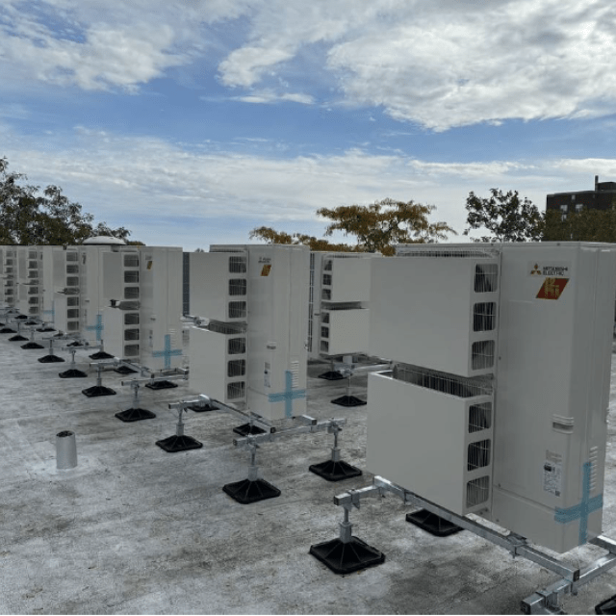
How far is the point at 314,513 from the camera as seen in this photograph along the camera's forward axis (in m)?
7.27

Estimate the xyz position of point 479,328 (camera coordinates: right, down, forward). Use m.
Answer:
(1.40, 0.17, 4.97)

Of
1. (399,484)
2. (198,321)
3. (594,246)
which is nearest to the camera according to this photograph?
(594,246)

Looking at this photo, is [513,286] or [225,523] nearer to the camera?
[513,286]

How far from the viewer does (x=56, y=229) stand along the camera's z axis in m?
41.4

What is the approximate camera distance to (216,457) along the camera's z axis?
30.3ft

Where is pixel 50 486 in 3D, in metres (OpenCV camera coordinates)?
(-3.41, 2.37, 8.05)

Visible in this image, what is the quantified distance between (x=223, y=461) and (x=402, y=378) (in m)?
4.18

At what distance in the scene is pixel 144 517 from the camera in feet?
23.4

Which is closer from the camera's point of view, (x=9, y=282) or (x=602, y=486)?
(x=602, y=486)

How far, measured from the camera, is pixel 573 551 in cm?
646

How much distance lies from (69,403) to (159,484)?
5.29m

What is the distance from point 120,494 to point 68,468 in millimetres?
1352

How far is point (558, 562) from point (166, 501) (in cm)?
470

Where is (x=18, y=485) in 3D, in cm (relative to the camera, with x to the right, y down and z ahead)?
(-384, 236, 808)

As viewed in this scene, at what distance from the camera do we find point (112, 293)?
40.5 ft

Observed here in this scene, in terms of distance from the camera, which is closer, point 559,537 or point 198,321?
point 559,537

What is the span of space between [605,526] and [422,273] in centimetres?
419

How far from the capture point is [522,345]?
4.82 meters

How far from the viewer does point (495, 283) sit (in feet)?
16.3

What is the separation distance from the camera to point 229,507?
7.42 meters

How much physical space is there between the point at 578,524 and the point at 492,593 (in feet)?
4.40

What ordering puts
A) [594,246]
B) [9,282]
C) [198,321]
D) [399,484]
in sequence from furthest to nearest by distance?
[9,282]
[198,321]
[399,484]
[594,246]
